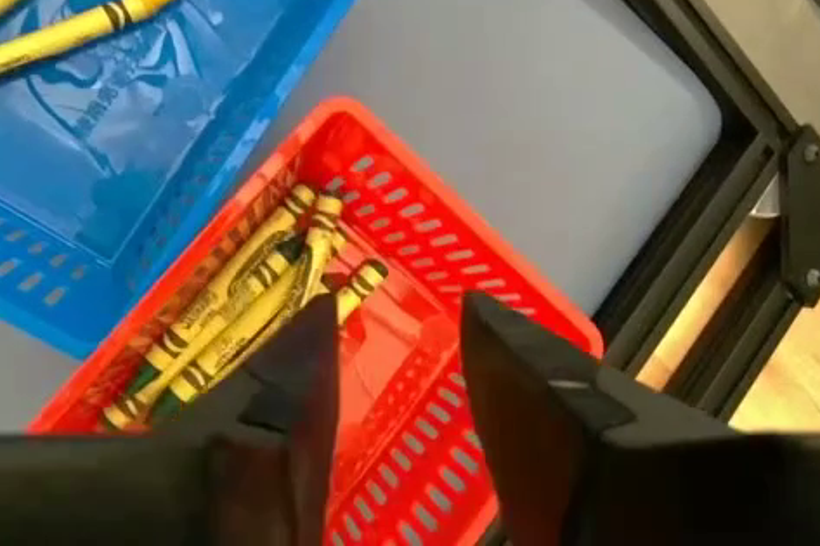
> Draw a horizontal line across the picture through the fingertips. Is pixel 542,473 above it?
No
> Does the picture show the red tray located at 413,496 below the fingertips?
Yes
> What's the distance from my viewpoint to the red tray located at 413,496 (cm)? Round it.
19 cm
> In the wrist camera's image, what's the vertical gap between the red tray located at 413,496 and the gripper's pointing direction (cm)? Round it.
9 cm down
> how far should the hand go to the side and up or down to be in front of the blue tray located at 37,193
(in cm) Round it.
11 cm to the left and 0 cm up
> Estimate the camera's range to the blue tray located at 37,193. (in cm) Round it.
18 cm
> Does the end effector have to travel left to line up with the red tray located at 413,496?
No
